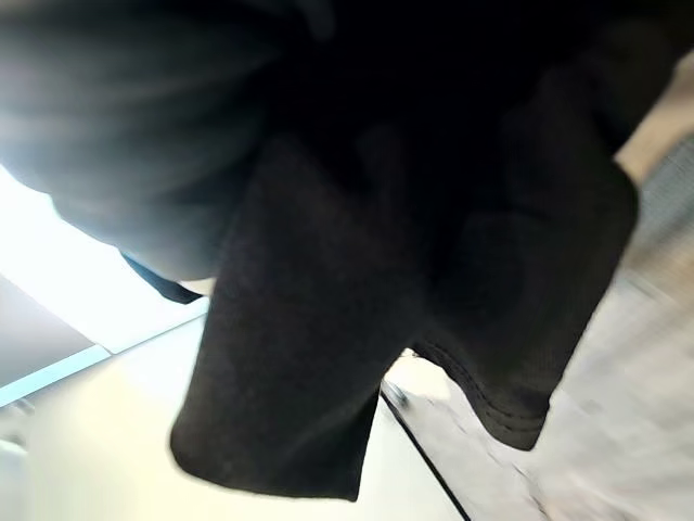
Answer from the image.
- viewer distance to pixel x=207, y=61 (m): 0.061
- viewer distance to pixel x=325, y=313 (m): 0.081
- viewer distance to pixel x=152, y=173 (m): 0.075
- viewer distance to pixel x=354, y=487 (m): 0.111
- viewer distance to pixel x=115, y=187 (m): 0.077
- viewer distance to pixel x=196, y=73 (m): 0.062
